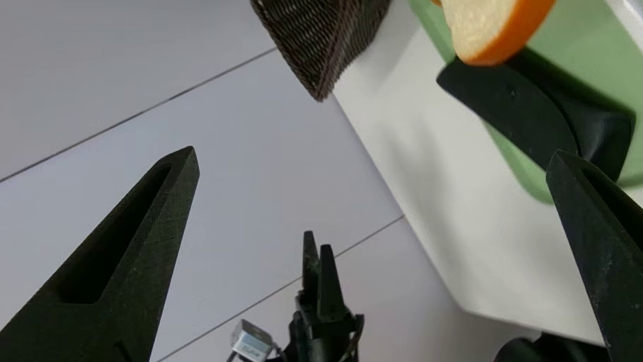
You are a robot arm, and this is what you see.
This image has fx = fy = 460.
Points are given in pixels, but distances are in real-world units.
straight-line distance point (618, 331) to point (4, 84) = 671 mm
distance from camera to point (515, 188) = 479 mm
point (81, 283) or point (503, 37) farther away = point (503, 37)
